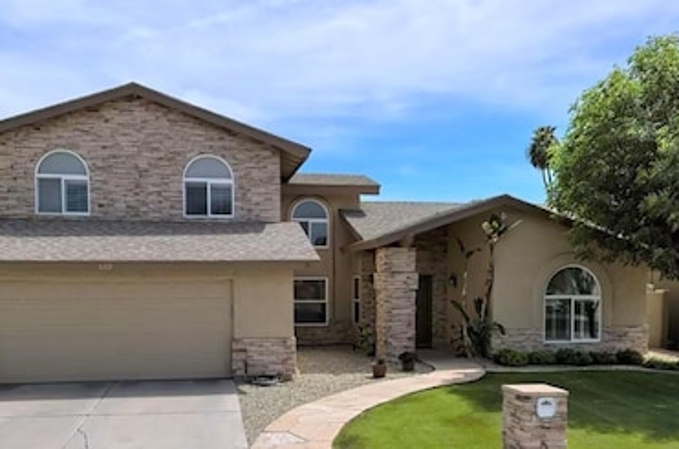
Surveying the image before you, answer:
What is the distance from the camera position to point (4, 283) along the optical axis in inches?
475

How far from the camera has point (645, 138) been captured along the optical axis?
14511mm

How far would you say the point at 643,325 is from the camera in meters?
17.4

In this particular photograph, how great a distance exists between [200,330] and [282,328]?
1.92 metres

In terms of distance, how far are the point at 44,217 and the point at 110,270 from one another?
119 inches

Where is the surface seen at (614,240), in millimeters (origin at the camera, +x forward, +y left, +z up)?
(15852, -6641, -469)

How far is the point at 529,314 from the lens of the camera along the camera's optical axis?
16480mm

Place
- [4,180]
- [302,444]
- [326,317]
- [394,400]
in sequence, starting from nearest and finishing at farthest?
[302,444], [394,400], [4,180], [326,317]

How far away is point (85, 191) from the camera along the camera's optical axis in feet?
46.5

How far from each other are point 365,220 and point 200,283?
8285mm

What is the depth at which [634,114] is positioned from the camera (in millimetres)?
15167

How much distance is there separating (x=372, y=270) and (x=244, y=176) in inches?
221

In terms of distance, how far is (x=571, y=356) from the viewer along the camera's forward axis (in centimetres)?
1627

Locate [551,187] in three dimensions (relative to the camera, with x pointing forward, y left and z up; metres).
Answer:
(16.93, -5.51, 0.91)

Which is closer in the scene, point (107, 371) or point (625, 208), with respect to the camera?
point (107, 371)

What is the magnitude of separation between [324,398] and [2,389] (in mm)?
6836

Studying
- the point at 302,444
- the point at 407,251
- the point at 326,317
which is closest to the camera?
the point at 302,444

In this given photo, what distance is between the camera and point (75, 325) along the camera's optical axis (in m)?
12.5

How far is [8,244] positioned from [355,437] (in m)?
8.63

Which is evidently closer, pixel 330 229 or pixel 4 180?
pixel 4 180

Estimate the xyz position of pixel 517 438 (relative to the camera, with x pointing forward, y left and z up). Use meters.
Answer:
(6.47, -1.85, -2.28)

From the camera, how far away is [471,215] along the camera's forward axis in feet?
54.3

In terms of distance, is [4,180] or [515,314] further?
[515,314]
